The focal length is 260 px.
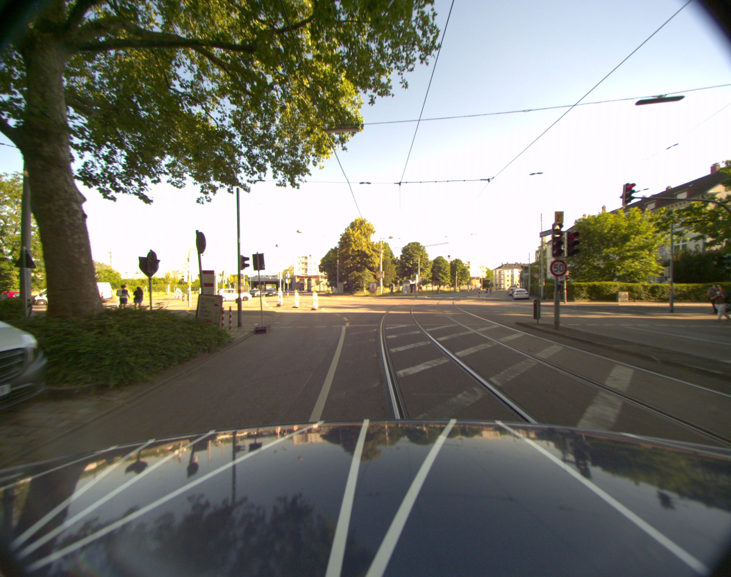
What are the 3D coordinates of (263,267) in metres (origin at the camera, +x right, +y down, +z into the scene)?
(-3.87, -0.88, 9.60)

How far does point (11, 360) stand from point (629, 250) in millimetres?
40384

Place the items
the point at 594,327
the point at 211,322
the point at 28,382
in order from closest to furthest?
the point at 28,382, the point at 211,322, the point at 594,327

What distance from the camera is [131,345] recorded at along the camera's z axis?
4664 millimetres

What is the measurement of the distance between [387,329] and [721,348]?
9040 mm

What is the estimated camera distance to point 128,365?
4385 mm

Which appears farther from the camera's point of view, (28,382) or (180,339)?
(180,339)

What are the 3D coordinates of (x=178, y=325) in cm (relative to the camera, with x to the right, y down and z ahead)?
(-472, 87, 645)

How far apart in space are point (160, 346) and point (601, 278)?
38.4m

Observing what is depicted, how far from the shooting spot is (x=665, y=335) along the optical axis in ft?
27.9

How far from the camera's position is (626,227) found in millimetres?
27747

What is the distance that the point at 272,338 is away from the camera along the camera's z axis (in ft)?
29.5

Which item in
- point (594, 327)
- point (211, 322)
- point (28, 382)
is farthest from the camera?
point (594, 327)

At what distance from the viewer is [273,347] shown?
7.46 meters

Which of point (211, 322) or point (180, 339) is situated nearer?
point (180, 339)

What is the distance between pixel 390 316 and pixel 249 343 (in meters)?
7.59

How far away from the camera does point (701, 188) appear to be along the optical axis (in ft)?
110

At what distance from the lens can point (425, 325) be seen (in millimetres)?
10685

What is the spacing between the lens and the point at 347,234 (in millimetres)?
48901

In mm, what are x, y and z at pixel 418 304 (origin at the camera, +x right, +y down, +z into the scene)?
(4557, 1179, 22476)

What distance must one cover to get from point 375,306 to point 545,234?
13.5 m

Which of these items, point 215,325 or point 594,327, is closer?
point 215,325

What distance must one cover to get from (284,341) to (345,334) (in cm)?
212
